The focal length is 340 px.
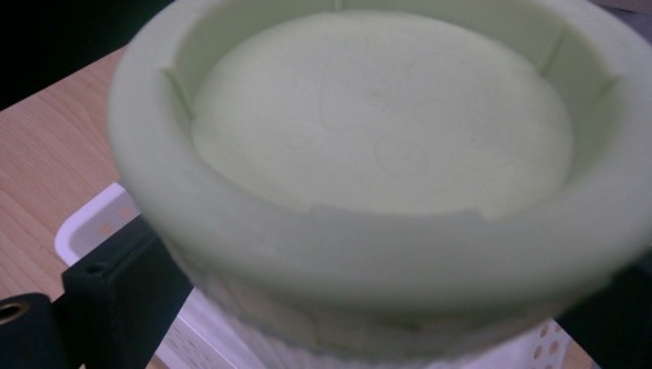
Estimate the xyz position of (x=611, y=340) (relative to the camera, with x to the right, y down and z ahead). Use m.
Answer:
(0.057, 0.031, 0.066)

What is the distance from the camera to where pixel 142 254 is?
66 mm

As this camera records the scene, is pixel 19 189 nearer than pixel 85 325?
No

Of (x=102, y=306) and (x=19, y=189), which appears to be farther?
(x=19, y=189)

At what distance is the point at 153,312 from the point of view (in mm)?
71

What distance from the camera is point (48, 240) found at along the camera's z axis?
0.871 feet

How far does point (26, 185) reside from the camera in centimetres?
30.0

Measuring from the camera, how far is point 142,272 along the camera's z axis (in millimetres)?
67

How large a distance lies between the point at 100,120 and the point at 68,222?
8.21 inches

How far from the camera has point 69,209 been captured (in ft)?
0.926

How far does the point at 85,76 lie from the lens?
1.316ft

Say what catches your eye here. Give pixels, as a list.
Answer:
- green lid (380, 129)

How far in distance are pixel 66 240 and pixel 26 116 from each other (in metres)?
0.278

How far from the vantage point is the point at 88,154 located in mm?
321

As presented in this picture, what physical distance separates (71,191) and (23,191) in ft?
0.145

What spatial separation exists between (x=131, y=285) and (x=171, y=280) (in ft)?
0.046

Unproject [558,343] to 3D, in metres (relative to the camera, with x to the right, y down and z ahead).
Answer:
(0.143, 0.098, 0.203)
